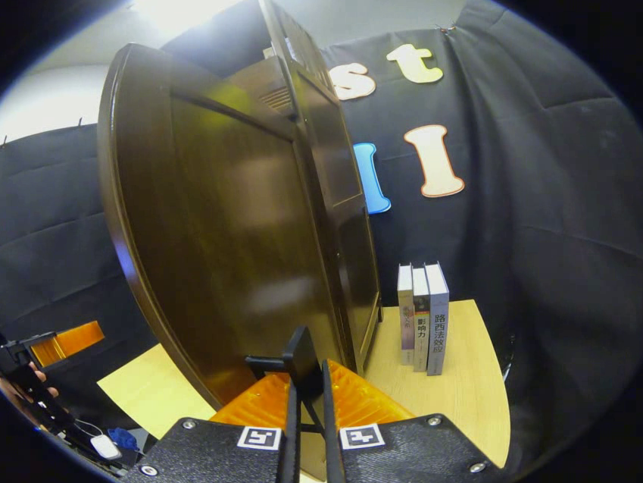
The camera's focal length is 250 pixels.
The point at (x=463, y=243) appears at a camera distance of 80.3 cm.
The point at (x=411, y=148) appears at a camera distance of 78.5 cm.
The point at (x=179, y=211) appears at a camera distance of 9.5 cm.
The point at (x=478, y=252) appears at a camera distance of 78.0 cm.
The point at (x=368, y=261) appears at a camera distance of 57.2 cm.
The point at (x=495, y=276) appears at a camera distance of 74.6 cm.
